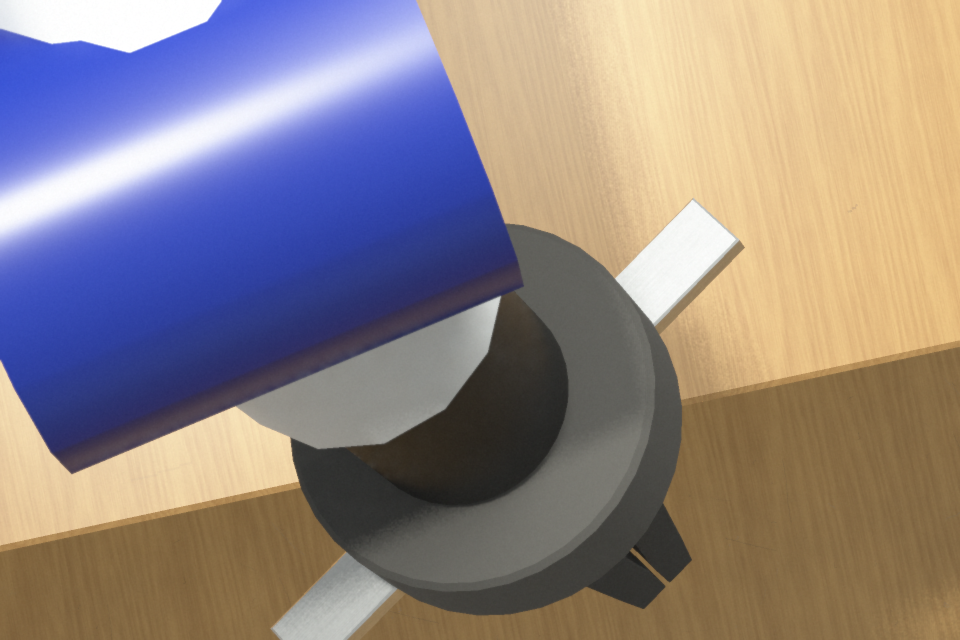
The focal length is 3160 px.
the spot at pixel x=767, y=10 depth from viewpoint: 97.7 cm.
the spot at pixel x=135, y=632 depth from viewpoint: 172.7 cm.
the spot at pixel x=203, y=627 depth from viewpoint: 172.7 cm.
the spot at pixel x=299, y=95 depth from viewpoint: 49.7 cm.
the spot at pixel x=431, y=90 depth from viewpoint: 49.8 cm.
